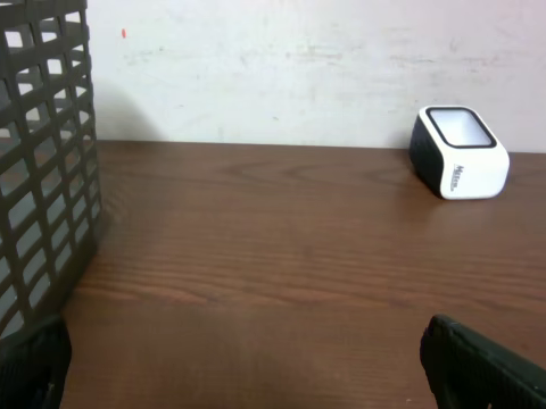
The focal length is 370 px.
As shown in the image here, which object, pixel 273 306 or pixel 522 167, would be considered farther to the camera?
pixel 522 167

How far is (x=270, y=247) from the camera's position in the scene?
389 millimetres

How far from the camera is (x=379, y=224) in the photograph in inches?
17.11

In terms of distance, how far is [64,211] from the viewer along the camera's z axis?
0.928 feet

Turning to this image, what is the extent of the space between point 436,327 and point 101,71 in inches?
23.14

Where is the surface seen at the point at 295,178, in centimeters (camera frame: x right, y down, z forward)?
(2.9, -3.6, 51.6)

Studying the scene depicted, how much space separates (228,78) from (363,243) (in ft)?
1.060

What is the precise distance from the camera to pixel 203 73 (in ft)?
1.800

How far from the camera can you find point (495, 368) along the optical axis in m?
0.071

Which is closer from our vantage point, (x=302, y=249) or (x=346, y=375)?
(x=346, y=375)

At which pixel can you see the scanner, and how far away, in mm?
[461, 153], 467 mm

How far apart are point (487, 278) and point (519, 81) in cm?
36.8

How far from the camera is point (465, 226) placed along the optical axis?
440 mm

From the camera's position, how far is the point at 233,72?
0.549 metres

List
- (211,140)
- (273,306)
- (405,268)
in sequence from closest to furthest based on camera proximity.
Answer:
(273,306) < (405,268) < (211,140)

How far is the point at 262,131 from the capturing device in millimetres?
600

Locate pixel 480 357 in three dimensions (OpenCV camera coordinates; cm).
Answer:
(4.1, 3.0, 7.5)

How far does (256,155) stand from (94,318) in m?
0.352
